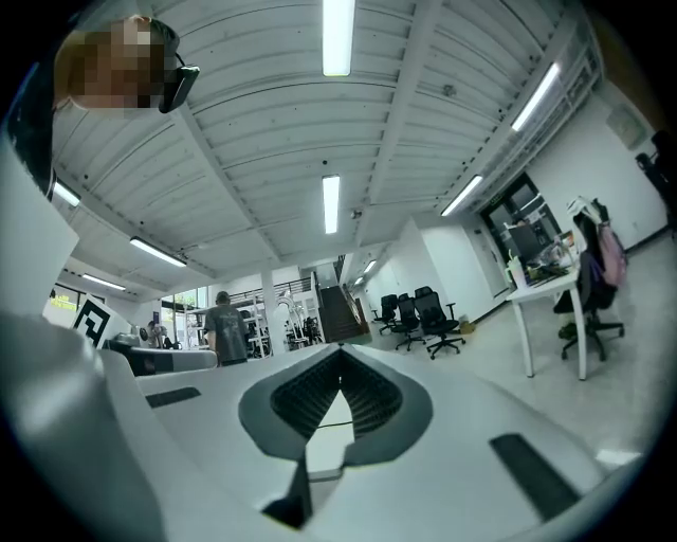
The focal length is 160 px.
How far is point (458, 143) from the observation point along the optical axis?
178.2 centimetres

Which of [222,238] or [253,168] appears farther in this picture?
[222,238]

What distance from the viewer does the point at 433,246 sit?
10.729 ft

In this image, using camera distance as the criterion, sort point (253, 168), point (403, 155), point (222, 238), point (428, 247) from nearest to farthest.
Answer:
point (253, 168), point (403, 155), point (222, 238), point (428, 247)

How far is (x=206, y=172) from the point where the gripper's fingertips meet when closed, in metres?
2.130

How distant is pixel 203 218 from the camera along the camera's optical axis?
200.3 centimetres

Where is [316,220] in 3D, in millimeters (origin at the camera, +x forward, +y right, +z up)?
(2970, -438, 887)

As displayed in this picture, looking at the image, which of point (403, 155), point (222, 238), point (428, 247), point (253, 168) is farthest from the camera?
point (428, 247)

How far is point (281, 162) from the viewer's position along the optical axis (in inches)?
65.98

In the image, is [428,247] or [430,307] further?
[428,247]

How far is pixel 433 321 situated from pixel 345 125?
3.179 meters

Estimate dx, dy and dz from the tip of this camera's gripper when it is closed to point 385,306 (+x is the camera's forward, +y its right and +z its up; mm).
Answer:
(4359, 1333, -1087)

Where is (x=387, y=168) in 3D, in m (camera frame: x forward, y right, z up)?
(1.919, 0.647, 1.329)

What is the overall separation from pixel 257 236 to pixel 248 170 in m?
1.219

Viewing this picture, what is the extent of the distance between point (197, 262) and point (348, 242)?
12.269 feet

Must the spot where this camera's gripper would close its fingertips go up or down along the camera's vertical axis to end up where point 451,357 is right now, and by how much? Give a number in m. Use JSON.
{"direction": "down", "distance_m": 1.317}

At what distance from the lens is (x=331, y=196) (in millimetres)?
1913

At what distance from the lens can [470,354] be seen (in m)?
1.771

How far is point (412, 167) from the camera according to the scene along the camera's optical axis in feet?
7.242

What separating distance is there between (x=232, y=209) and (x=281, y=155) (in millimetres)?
1150

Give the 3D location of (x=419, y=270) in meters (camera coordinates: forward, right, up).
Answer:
(3.652, 1.935, -0.081)

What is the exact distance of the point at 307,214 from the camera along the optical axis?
2722 millimetres

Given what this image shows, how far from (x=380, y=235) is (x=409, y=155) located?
2.343 m

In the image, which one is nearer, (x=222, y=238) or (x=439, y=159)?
(x=439, y=159)

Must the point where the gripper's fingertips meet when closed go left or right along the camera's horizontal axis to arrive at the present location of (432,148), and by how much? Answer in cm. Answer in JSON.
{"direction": "right", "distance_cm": 139.3}

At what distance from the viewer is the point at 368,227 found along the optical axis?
3.628 meters

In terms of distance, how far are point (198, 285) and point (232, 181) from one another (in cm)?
350.8
